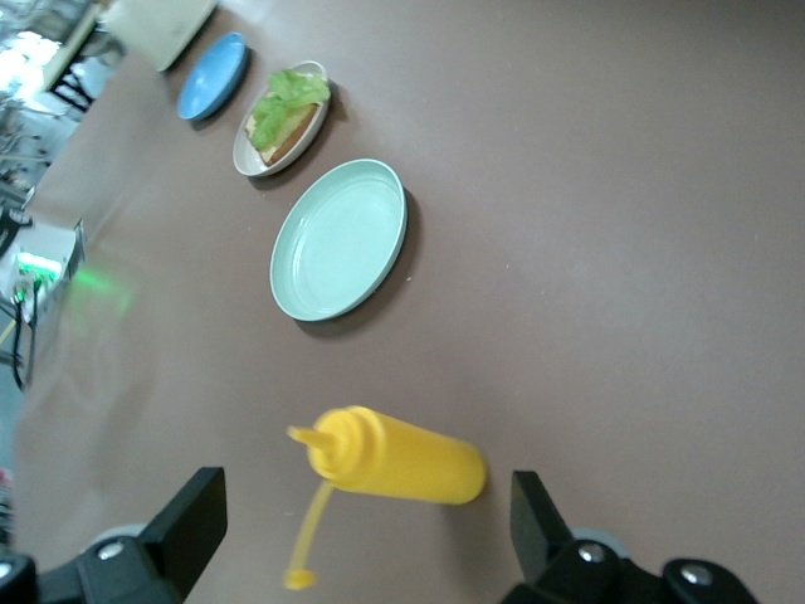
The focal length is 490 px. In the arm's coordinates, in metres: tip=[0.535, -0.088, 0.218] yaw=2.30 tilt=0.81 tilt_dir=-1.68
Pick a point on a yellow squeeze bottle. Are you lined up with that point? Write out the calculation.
Yellow squeeze bottle: pixel (367, 452)
Going straight down, the gripper lands at: (574, 508)
Gap right in the image ~ -0.066 m
Gap up in the image ~ 0.025 m
Image right, in the arm's axes = (cos(yaw), sin(yaw)) = (cos(2.30), sin(2.30)) = (-0.666, 0.746)
Image up, in the arm's axes = (-sin(yaw), cos(yaw)) = (-0.746, -0.666)
Move = gap right * image right + gap up * image up = -0.066 * (-0.666, 0.746) + 0.025 * (-0.746, -0.666) = (0.025, -0.066) m
Goal = tip + move = (0.535, -0.088) + (0.025, -0.066) = (0.560, -0.154) m
Length of the move = sqrt(0.025**2 + (-0.066)**2) = 0.071 m
Lined up (within 0.02 m)? 0.071 >= 0.02, so no
